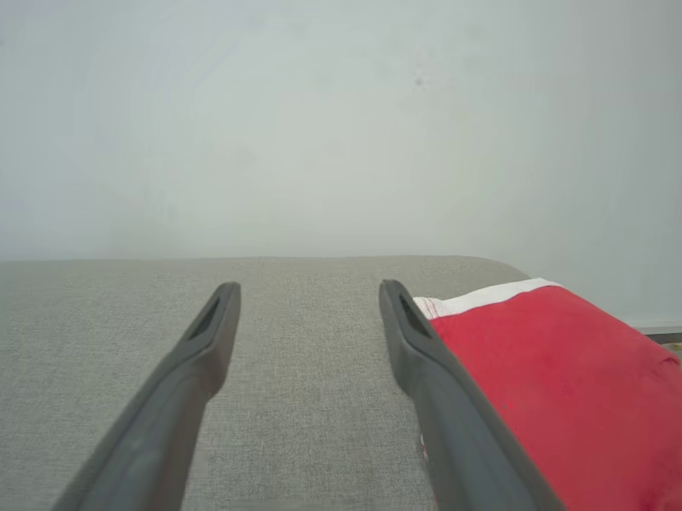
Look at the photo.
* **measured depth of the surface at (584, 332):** 8.4 in
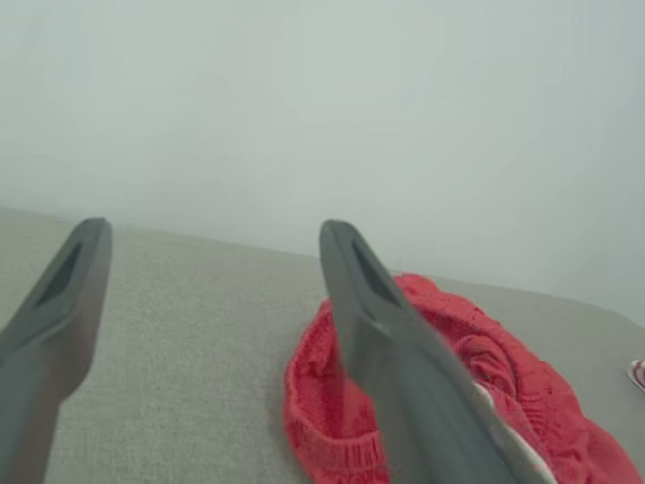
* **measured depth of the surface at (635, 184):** 35.0 in
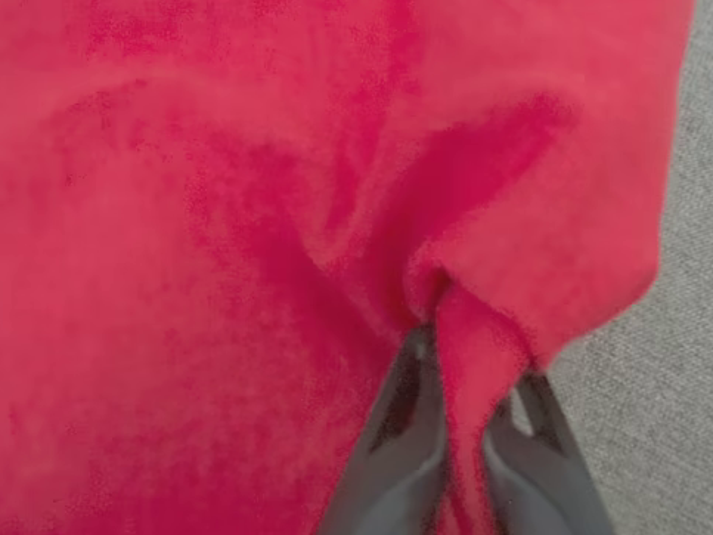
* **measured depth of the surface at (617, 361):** 5.9 in
